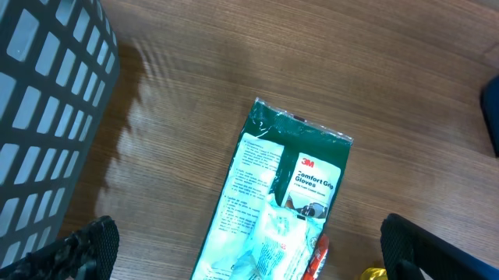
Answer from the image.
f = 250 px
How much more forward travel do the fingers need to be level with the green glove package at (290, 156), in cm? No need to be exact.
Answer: 19 cm along the approach axis.
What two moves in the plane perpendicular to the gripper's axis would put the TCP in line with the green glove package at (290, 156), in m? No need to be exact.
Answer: You'd move 0.05 m to the right and 0.08 m down.
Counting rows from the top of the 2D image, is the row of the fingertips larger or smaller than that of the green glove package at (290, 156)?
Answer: The row number is larger for the fingertips.
